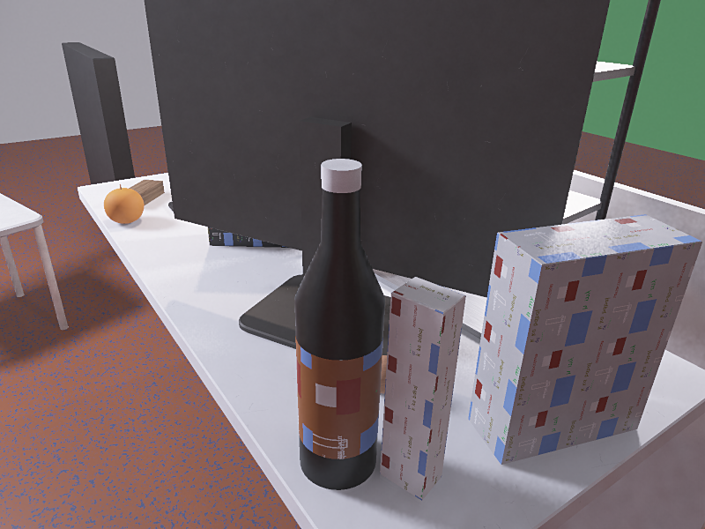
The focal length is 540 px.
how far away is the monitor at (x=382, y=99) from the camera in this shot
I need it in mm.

593 mm

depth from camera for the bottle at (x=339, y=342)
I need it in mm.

430 mm

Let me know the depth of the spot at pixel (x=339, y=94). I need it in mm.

615 mm

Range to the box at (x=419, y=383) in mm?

445 mm

